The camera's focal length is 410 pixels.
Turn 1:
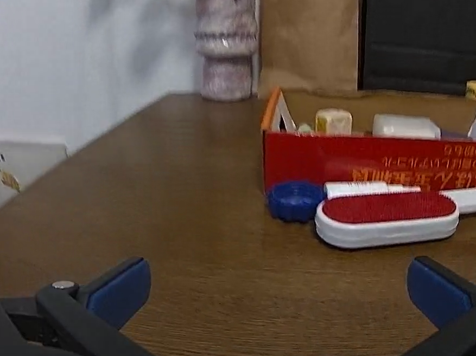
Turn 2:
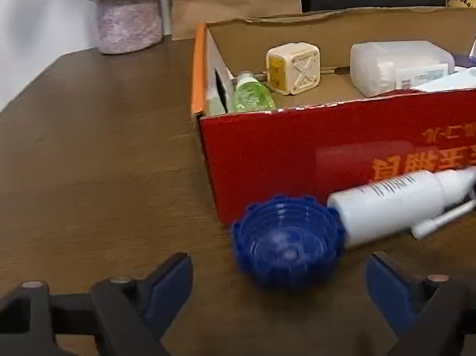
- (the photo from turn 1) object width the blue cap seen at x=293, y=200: 4.9 cm
